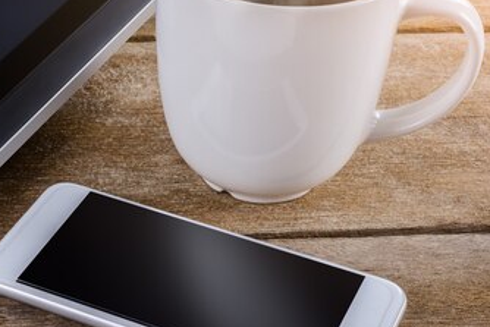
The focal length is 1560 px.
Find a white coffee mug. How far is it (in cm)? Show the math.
Pixel: (288, 54)
Endpoints: (162, 81), (476, 10)
Size in the image = sqrt((476 - 162)^2 + (81 - 10)^2) = 322 px
True size: about 11.3 cm
Distance from the camera = focal length * true size / size in the image = 1560 * 11.3 / 322 = 54.7 cm
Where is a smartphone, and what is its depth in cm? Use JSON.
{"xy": [201, 292], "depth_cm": 53.0}
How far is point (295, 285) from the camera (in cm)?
53.3
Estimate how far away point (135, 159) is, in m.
0.61
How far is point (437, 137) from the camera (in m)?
0.63
